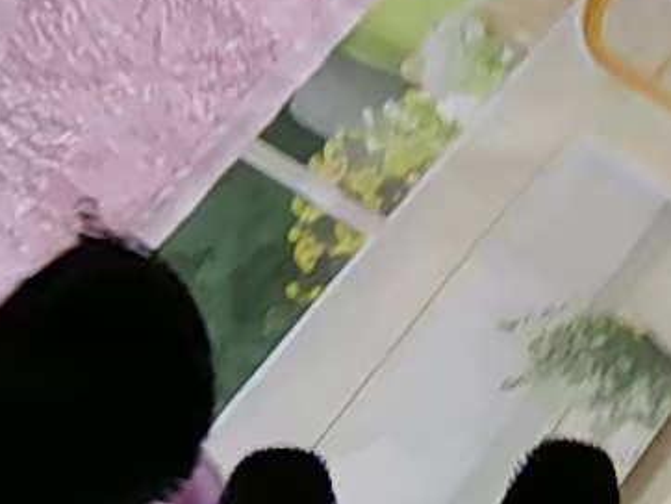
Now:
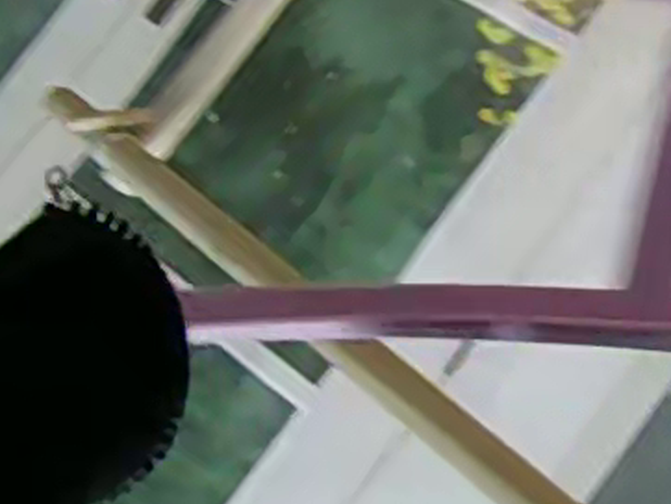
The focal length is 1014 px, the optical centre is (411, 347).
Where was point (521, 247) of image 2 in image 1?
[321, 416]
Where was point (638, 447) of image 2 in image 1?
out of view
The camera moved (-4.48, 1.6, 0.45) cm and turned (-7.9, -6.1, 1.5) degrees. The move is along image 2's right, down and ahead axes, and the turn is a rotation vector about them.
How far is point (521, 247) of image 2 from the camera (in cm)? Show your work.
Same point in image 1: (321, 416)
Lens distortion: small
Without the rotation = (321, 416) rotated by (7.9, 6.1, -1.5) degrees = (429, 277)
Shift in x = 429 - 521 = -92 px
Pixels from centre = 429 - 411 = 18 px
Depth = (focal length * move right - pixels from centre * move ahead) / shift = (1014 * (-4.48) - 18 * 0.45) / (-92) = (-4542.72 - 8.1) / (-92) = -4550.82 / (-92) = 49.5 cm
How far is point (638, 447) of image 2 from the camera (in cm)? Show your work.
Same point in image 1: out of view, so can't triangulate
Estimated depth ≈ 48.5 cm
